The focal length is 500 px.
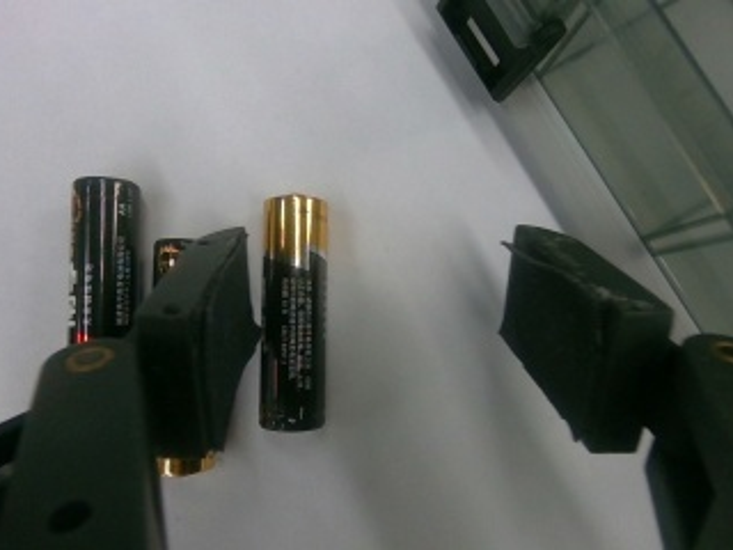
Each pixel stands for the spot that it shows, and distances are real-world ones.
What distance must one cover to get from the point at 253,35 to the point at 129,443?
0.101 meters

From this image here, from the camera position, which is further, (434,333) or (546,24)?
(434,333)

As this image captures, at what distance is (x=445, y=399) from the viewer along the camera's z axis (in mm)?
114

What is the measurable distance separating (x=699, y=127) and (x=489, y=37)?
4.6 centimetres

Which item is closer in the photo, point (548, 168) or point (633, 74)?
point (633, 74)

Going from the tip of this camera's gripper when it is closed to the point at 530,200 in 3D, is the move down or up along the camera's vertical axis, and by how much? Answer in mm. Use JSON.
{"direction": "up", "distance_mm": 24}

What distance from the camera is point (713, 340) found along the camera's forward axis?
0.235 feet

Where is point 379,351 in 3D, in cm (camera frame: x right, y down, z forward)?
(0.3, 1.8, 11.4)

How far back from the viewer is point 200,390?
6.9 centimetres

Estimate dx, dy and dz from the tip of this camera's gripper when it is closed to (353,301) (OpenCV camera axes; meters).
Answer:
(-0.006, 0.000, 0.002)

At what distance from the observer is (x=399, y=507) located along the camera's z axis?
0.111m

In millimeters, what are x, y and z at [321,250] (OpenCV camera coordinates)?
(-10, -5, 107)

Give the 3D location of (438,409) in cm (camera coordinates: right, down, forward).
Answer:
(1.6, 3.0, 11.3)

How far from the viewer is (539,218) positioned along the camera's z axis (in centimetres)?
11.8

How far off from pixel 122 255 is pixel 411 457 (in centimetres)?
7.7

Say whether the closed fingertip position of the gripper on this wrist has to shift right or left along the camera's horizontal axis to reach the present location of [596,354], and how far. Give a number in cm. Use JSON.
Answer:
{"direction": "right", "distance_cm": 3.0}

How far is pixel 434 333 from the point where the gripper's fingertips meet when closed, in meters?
0.014

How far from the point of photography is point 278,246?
103 millimetres

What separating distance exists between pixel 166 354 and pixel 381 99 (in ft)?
0.262

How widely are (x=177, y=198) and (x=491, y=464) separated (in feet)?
0.310

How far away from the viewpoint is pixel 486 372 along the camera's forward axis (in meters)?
0.114

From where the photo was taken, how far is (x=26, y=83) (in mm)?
117

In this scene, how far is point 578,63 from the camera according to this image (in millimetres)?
100

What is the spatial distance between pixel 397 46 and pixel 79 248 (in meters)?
0.086
